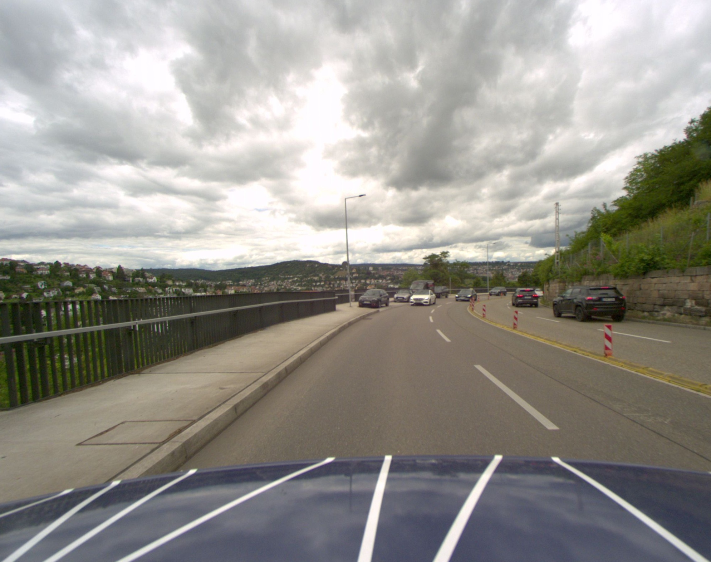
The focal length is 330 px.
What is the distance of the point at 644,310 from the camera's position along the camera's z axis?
513 inches

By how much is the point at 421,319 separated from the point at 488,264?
5492cm

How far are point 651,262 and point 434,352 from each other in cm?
1177

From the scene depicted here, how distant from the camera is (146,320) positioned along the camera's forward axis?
21.9ft

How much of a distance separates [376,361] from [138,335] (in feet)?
15.4

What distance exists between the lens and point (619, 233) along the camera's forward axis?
25.1 meters

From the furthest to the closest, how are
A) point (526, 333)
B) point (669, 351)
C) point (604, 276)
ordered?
point (604, 276), point (526, 333), point (669, 351)

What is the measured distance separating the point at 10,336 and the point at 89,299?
8.95m

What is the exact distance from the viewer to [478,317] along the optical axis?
17458 mm

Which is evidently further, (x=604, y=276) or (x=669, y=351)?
(x=604, y=276)

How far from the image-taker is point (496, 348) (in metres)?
8.56

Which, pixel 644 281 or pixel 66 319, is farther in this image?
pixel 644 281

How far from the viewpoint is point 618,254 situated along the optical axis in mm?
16673

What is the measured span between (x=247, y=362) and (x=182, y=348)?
1.57 metres

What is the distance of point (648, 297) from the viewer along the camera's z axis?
12.8 m

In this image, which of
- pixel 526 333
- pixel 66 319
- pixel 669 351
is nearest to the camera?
pixel 66 319

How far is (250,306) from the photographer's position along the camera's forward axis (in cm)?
1109

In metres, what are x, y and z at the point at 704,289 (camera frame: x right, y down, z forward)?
(12.17, 0.31, 10.09)

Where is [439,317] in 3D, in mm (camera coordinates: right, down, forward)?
(4860, 2129, 18232)

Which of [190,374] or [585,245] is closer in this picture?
[190,374]

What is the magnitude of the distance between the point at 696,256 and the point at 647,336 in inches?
210

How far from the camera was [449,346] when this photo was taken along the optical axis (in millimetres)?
9023

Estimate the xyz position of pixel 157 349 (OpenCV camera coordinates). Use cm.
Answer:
(-389, 138, 691)
